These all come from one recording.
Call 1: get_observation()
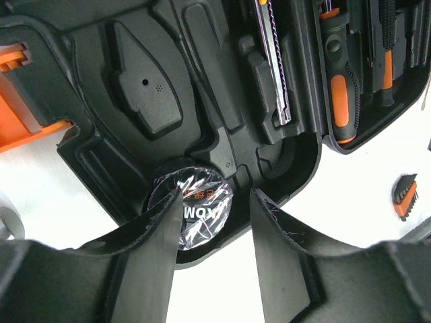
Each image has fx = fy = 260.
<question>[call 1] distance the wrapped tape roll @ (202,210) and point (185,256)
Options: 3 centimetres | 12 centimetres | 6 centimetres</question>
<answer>3 centimetres</answer>
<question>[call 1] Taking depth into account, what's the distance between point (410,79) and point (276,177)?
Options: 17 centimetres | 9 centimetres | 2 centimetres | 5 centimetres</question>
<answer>17 centimetres</answer>
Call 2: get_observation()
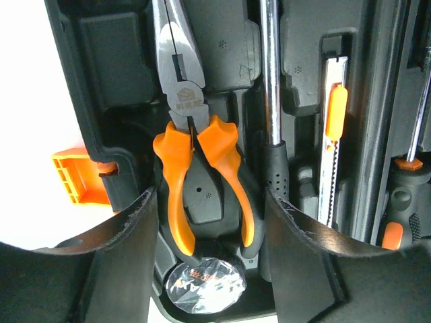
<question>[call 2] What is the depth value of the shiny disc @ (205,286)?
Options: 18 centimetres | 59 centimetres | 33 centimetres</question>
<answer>18 centimetres</answer>
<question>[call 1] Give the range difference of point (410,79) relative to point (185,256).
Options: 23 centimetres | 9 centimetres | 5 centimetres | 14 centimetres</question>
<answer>9 centimetres</answer>
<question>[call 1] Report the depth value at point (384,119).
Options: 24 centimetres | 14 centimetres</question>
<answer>24 centimetres</answer>
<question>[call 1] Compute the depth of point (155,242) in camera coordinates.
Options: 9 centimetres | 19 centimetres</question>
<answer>9 centimetres</answer>
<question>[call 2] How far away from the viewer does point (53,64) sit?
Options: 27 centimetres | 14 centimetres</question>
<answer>14 centimetres</answer>
